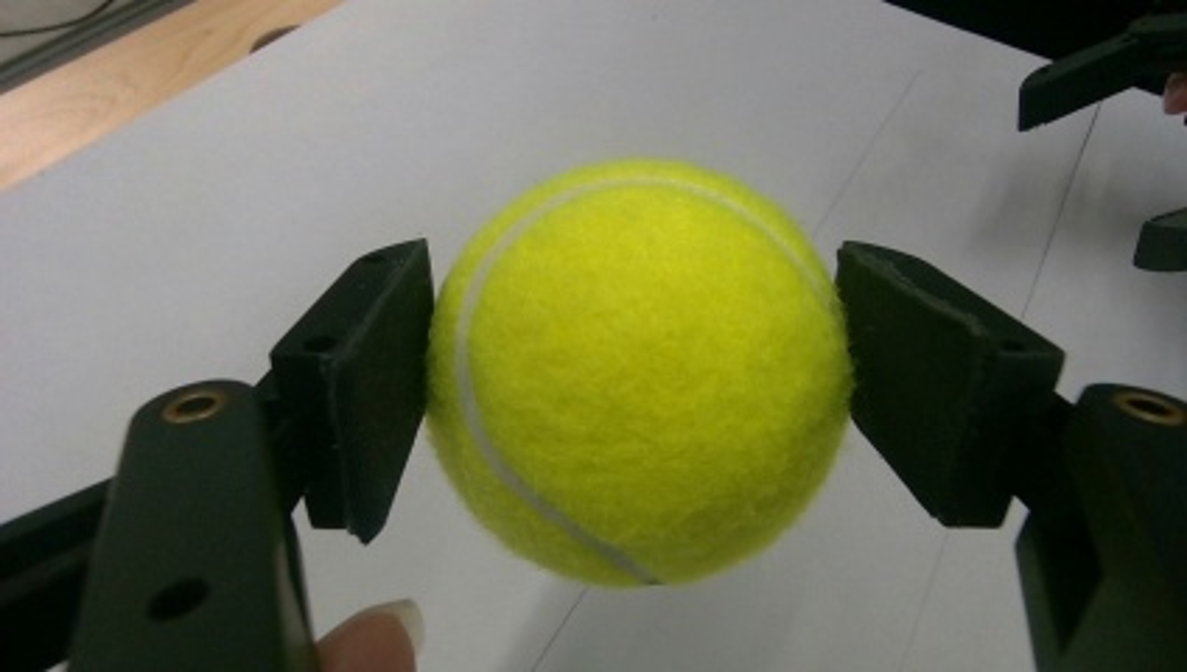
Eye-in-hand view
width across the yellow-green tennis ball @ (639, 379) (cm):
6.8
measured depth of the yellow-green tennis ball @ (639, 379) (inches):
3.3
